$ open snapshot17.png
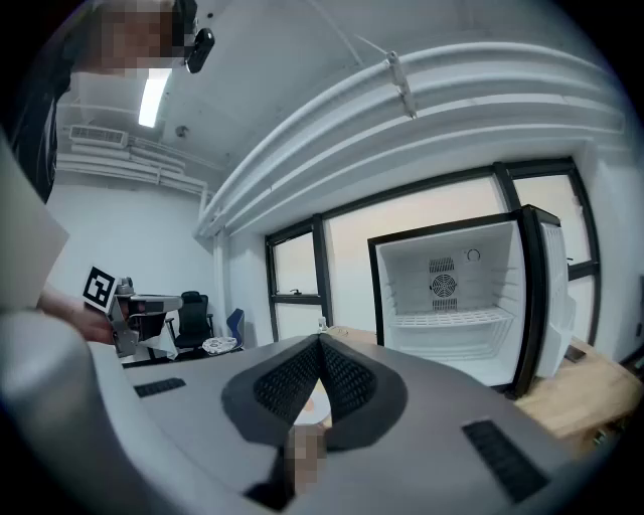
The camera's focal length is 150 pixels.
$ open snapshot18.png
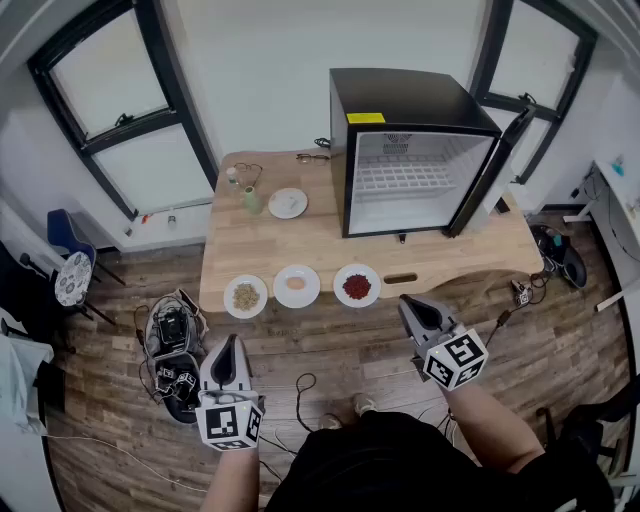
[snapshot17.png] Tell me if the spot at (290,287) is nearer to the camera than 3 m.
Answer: Yes.
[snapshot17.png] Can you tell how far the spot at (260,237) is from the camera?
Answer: About 2.00 m.
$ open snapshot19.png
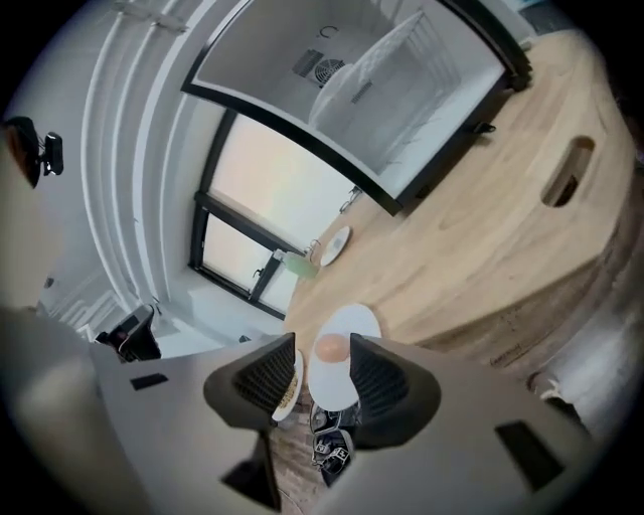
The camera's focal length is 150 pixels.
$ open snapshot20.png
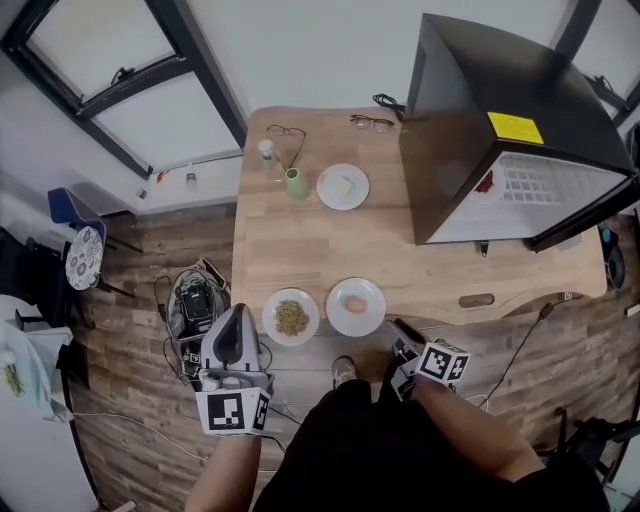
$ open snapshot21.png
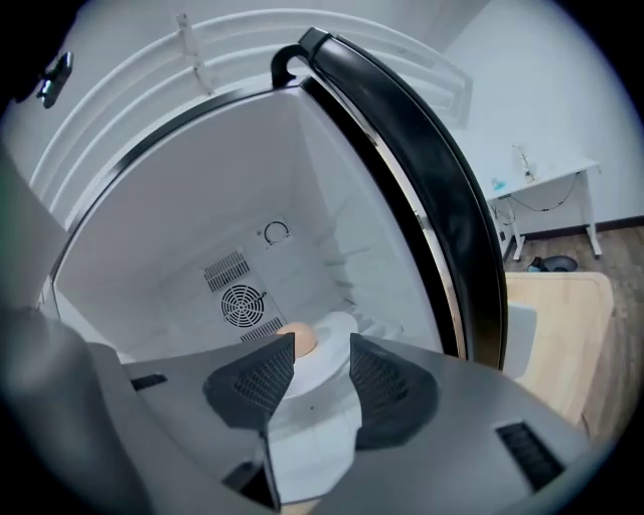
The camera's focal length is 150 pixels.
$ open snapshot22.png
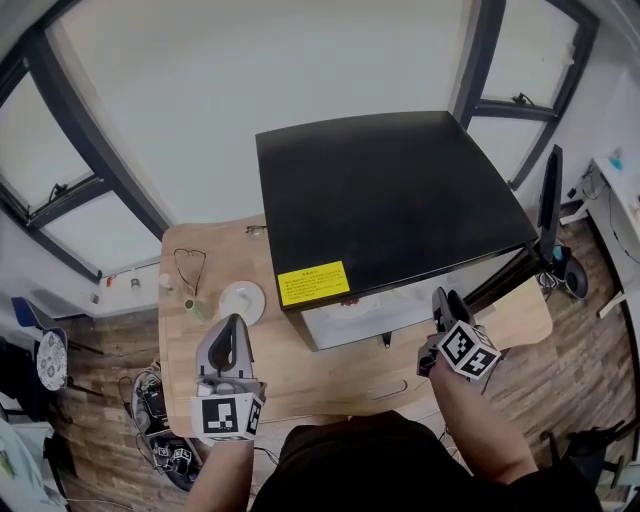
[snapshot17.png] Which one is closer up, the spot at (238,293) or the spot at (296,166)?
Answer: The spot at (296,166).
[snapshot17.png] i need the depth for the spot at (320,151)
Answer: About 0.93 m.
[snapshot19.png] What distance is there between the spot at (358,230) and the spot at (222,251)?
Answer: About 1.45 m.
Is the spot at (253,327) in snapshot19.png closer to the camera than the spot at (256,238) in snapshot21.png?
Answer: No.
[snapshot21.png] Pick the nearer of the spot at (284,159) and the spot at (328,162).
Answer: The spot at (328,162).
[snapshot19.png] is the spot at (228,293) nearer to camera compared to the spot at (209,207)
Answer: No.
